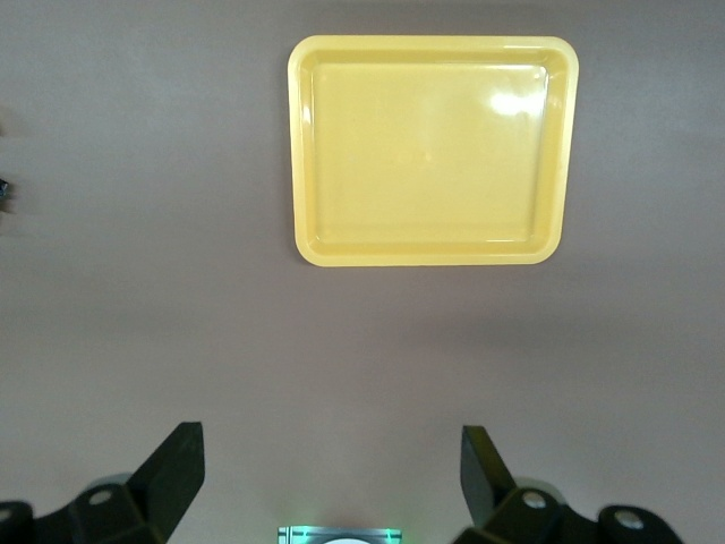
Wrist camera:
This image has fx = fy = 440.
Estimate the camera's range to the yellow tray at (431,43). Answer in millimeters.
Its depth is about 490 millimeters.
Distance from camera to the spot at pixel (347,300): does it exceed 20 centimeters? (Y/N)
Y
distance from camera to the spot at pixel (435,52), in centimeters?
Around 49.8 centimeters.
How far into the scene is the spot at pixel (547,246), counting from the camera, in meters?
It's about 0.554 meters away.
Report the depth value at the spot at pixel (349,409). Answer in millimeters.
I'd say 635 millimeters.
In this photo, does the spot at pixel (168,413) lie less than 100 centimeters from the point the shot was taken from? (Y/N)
Y
